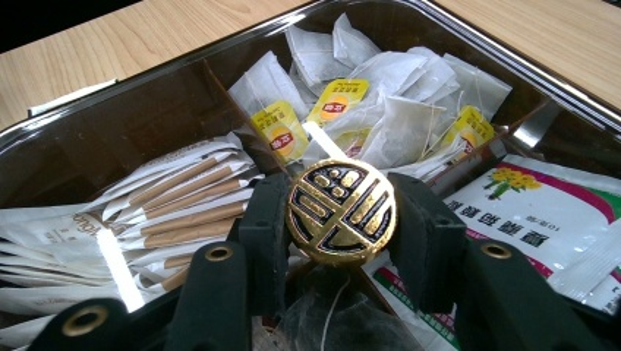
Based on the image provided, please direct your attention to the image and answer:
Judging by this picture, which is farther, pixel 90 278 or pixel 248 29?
pixel 248 29

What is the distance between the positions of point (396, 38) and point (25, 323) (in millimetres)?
224

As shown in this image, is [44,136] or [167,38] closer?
[44,136]

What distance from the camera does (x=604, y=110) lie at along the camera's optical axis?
13.3 centimetres

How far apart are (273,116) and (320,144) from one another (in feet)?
0.132

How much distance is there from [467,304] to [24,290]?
14.4 centimetres

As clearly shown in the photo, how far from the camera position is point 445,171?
0.133 metres

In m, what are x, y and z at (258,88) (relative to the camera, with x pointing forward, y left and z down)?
(0.178, 0.029, -0.049)

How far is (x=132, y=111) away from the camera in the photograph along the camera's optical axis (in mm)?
165

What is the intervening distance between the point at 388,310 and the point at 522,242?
0.195ft

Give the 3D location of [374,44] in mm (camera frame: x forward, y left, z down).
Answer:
(209, -42, -86)

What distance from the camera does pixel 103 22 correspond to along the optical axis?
301mm

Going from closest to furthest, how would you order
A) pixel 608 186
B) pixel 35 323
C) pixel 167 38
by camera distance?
1. pixel 35 323
2. pixel 608 186
3. pixel 167 38

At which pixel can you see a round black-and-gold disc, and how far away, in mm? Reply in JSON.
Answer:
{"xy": [341, 212], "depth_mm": 87}

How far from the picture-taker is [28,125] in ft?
0.469

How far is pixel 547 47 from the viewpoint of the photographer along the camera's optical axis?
249mm

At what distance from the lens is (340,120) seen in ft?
0.469

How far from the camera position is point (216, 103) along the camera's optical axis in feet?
0.620
